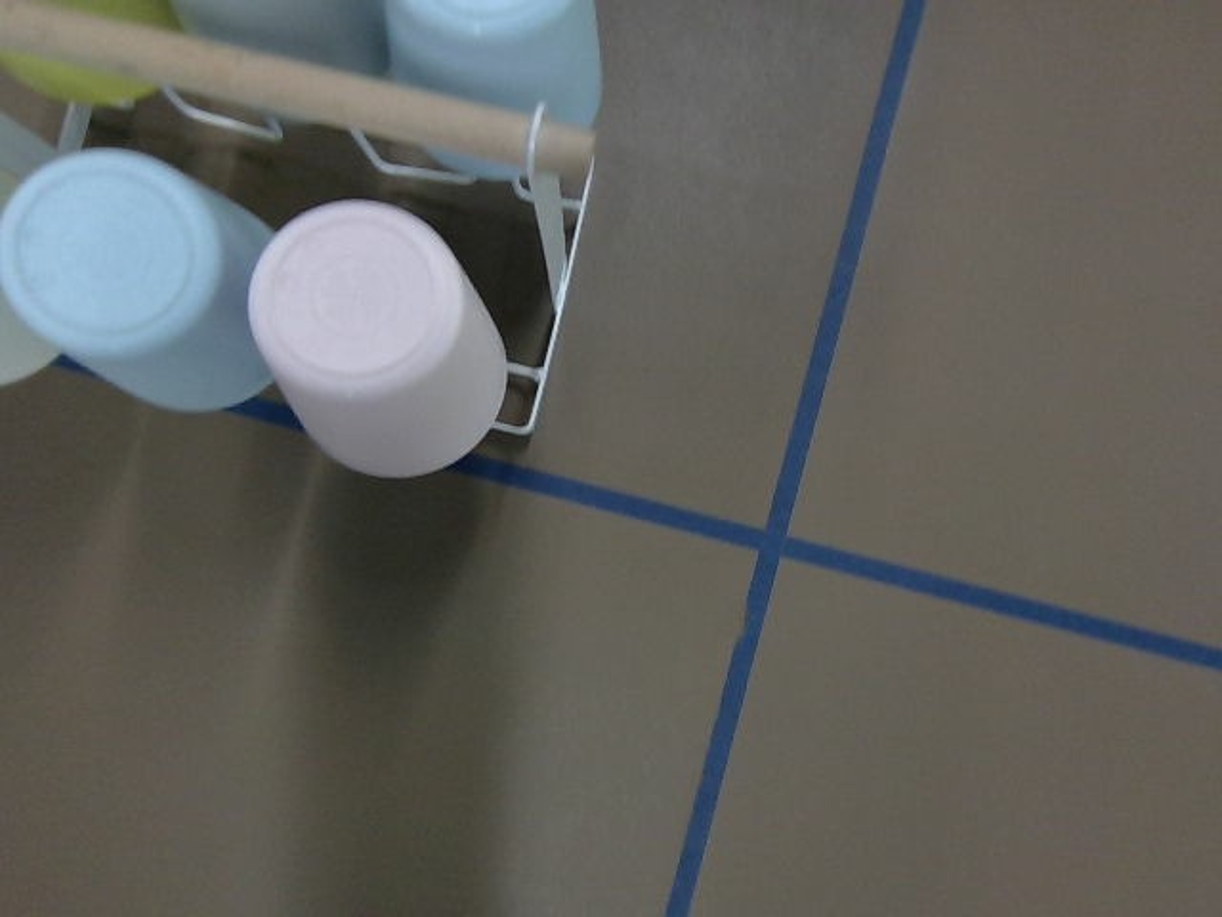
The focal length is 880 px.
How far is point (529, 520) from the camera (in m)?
0.390
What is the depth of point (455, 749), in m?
0.386
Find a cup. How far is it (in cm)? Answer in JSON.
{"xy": [375, 333], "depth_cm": 23.1}
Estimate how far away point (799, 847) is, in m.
0.389
